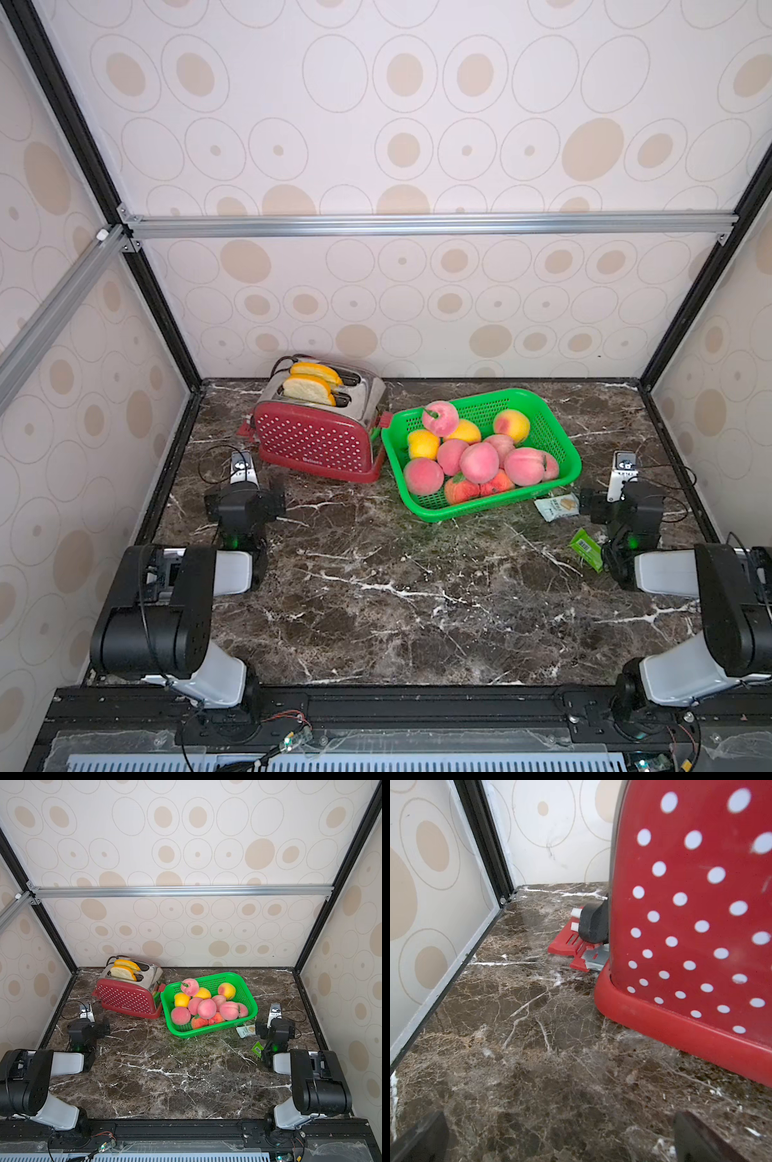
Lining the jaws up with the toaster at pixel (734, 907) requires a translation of 3.1 in right and 2.8 in up.
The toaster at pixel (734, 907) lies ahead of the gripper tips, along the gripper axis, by 1.8 in.
